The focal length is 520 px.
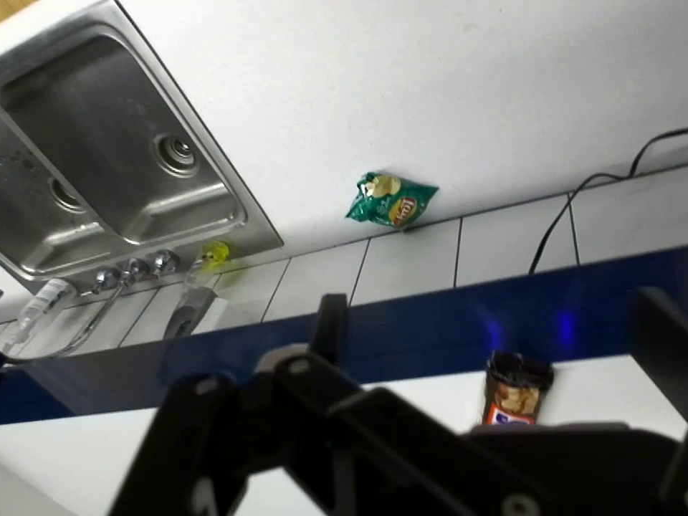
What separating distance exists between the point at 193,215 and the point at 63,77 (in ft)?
1.252

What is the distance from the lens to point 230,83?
943mm

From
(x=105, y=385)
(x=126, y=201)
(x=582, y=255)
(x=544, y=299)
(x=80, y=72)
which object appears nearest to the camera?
(x=544, y=299)

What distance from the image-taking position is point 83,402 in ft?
1.495

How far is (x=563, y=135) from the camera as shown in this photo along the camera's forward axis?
85.0 cm

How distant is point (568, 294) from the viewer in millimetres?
301

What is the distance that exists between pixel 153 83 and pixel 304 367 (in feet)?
3.251

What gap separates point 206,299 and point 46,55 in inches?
20.79

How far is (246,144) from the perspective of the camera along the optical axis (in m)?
1.022

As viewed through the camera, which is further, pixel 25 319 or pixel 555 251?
pixel 25 319

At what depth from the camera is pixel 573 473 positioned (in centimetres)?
8.1

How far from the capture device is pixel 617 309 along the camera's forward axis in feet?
0.911

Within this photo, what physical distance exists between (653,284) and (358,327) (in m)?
0.187

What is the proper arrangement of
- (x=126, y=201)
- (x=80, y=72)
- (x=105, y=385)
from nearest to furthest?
(x=105, y=385)
(x=80, y=72)
(x=126, y=201)

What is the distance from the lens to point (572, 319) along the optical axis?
0.286 meters

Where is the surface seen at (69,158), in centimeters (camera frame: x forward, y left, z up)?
(120.8, 59.9, 22.0)

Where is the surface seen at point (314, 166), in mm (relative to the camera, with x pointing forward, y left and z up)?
(1019, 55, 177)

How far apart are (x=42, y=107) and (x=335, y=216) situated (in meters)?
0.662

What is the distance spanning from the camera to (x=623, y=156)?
33.42 inches

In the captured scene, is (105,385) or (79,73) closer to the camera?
(105,385)

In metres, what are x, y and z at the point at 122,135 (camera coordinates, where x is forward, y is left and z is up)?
(1.242, 0.503, 0.280)

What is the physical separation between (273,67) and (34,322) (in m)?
0.935
